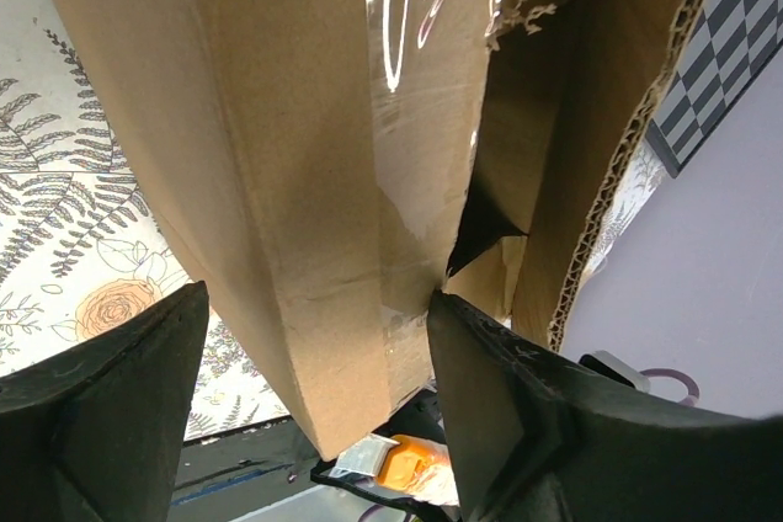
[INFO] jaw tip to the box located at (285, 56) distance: 8 centimeters
